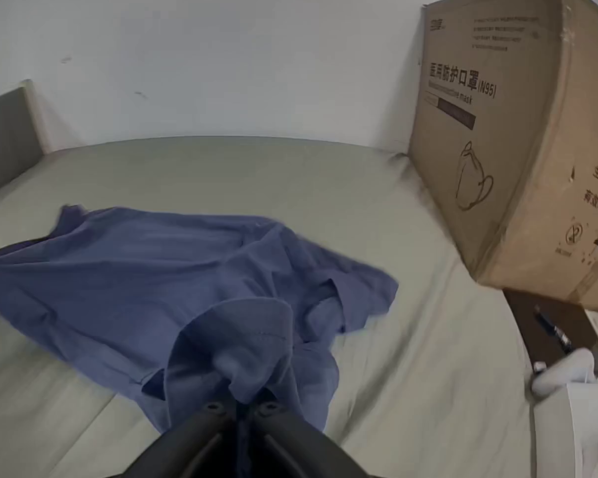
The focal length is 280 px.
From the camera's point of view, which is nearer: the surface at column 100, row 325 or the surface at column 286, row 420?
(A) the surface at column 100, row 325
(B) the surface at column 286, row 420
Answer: B
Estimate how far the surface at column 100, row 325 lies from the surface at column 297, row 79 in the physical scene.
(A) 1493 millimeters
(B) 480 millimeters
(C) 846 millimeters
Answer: C
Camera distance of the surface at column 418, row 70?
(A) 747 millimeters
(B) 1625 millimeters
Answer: A
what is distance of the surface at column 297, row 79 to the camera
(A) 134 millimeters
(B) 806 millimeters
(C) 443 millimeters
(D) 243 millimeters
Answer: B
